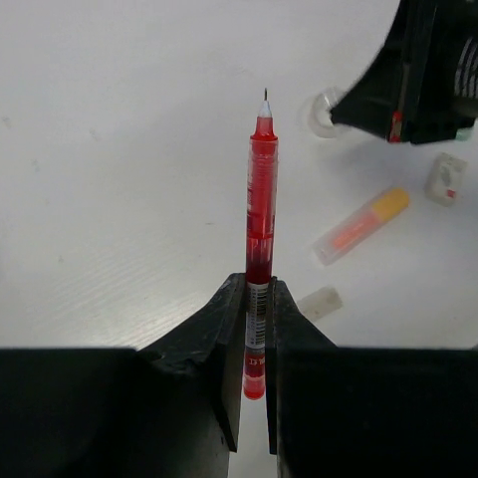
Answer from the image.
- farther object (the white eraser seen at (444, 179) | the red pen): white eraser
- the white eraser seen at (444, 179) / the red pen seen at (263, 161) distance (cm): 36.0
- the white eraser seen at (444, 179) physical width (cm): 3.5
